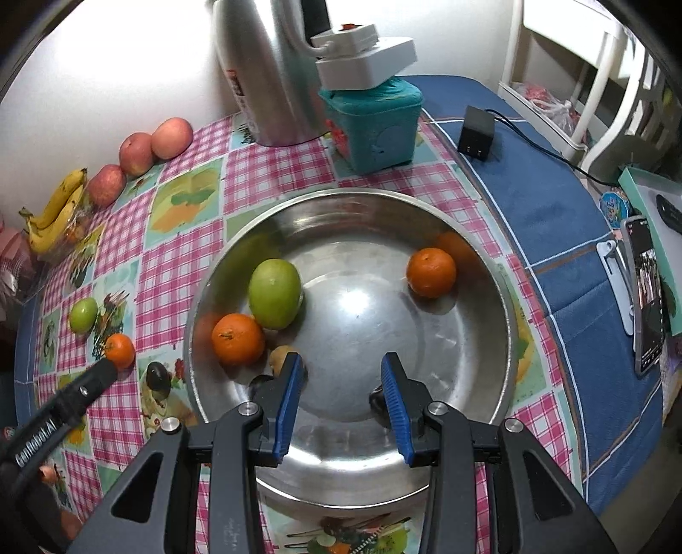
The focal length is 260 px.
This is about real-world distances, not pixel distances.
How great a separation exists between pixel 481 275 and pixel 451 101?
1.050 ft

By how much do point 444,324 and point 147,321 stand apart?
0.280 metres

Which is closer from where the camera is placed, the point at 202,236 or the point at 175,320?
the point at 175,320

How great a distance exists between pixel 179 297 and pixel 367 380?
0.190 metres

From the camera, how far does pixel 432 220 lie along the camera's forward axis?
18.4cm

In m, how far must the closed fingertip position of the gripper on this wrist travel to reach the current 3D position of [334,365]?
0.058

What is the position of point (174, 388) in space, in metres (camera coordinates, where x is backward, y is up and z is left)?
(-0.190, -0.086, 0.149)

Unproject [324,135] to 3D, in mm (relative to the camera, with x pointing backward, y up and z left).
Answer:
(-285, 197, 19)

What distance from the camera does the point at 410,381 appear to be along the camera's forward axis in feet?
0.314

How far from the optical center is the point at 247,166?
0.903ft

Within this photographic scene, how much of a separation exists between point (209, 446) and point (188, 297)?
194 millimetres

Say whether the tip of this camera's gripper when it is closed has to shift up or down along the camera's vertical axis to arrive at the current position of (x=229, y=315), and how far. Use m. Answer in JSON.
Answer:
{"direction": "up", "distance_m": 0.020}

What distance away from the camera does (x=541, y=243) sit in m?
0.197

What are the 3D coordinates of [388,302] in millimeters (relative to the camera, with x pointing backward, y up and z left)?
(-196, -7, -37)

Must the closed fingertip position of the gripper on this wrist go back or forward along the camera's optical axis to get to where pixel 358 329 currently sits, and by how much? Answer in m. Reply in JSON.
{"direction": "forward", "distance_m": 0.063}

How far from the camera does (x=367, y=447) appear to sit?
15.9 cm

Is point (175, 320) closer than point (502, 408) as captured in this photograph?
No

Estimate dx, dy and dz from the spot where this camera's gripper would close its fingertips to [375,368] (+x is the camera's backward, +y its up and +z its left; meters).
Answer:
(-0.051, -0.017, -0.024)

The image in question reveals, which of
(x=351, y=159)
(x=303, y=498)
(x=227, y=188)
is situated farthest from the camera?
(x=227, y=188)

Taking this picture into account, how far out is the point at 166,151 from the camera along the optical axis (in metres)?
0.299

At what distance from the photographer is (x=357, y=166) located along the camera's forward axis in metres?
0.236

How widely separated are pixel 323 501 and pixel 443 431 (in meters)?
0.112

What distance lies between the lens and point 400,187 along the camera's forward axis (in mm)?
237

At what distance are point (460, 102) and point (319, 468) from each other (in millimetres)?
487

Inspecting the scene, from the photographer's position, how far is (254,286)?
176 mm

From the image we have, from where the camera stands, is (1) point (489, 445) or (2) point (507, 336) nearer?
(1) point (489, 445)

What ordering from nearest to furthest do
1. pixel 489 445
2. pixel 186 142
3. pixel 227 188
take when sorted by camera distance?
pixel 489 445, pixel 227 188, pixel 186 142
